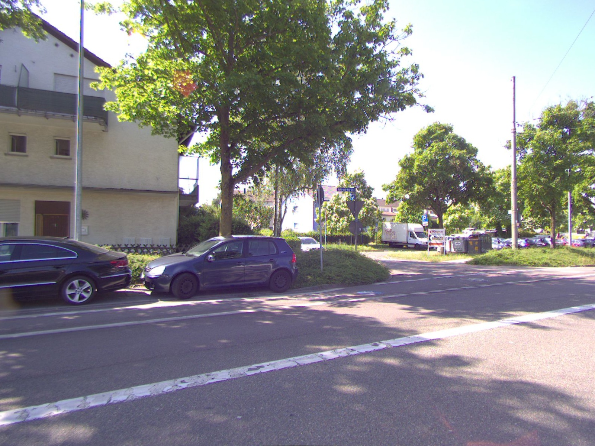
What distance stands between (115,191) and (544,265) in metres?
20.5

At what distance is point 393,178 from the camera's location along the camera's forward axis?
1125 inches

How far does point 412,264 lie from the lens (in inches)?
710

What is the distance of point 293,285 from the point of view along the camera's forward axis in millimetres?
10548

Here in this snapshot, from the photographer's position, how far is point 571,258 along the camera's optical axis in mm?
20026

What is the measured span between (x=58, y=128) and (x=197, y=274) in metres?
12.0

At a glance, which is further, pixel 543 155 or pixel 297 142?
pixel 543 155

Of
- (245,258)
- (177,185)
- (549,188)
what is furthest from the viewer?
(549,188)

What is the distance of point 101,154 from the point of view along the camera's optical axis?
1682 centimetres

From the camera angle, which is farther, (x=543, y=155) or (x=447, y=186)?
(x=447, y=186)

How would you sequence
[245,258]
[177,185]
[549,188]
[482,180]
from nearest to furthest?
1. [245,258]
2. [177,185]
3. [549,188]
4. [482,180]

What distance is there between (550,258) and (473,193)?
1052cm

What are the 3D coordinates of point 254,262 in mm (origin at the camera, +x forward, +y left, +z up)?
(9699, 1135, -1003)

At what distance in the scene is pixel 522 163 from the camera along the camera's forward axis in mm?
21425

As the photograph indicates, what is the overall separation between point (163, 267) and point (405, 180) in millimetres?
24857

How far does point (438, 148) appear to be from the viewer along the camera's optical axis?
83.7 feet

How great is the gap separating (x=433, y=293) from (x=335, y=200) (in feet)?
120

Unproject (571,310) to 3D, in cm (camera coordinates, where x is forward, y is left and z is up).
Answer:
(673, -508, -156)

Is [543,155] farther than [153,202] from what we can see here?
Yes

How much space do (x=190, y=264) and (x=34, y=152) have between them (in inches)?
467

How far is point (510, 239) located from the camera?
859 inches

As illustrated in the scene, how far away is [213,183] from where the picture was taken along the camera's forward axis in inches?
546

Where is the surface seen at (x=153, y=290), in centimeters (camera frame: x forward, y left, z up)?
(943, 369, -165)
